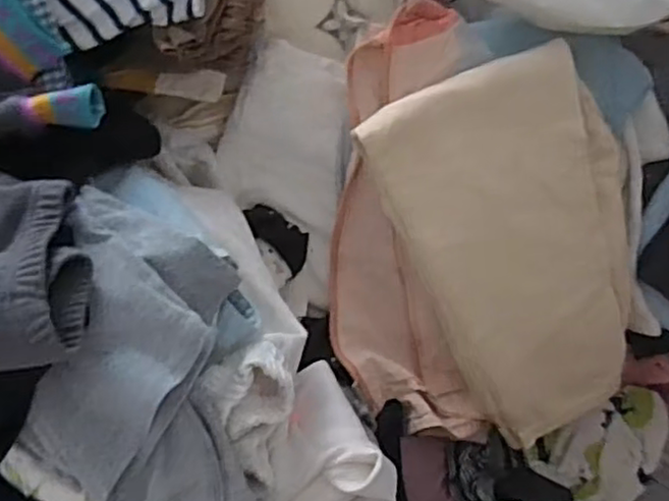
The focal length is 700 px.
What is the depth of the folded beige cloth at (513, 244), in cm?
62.7
